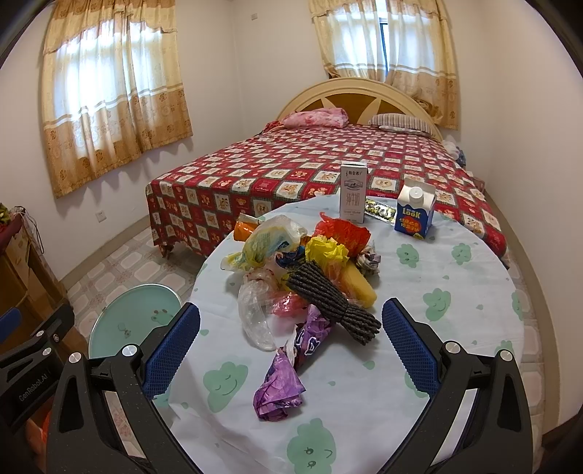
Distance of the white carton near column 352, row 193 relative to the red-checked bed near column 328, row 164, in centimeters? approx. 41.7 cm
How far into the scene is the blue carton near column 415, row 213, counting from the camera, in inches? approx. 15.4 in
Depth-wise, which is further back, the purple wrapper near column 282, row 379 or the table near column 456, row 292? the table
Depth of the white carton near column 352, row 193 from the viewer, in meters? approx. 0.451 m
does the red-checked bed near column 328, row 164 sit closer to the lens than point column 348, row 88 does yes
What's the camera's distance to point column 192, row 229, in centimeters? approx. 108.0 cm
